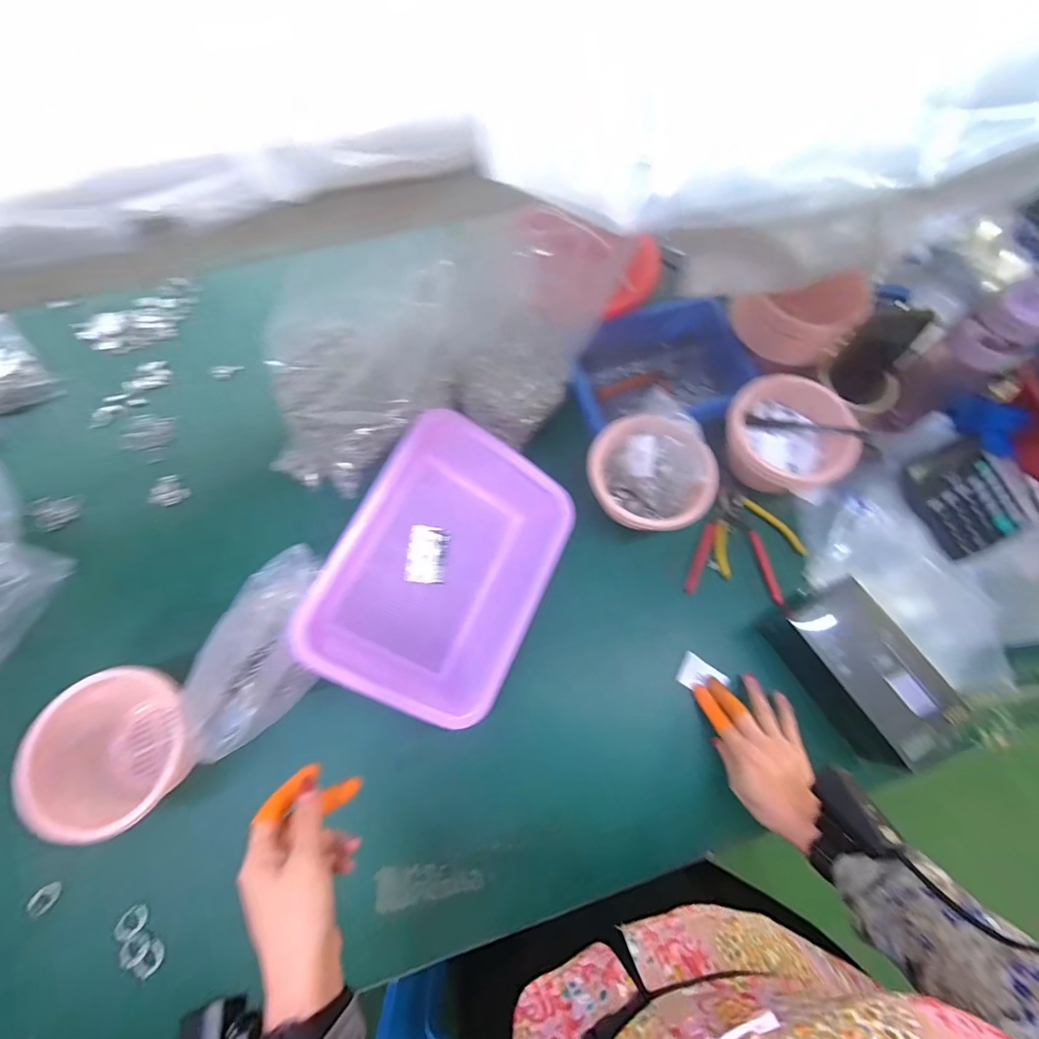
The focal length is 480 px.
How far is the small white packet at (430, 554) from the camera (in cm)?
59.1
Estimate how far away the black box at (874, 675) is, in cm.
56.3
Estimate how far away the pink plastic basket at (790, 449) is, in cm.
65.4
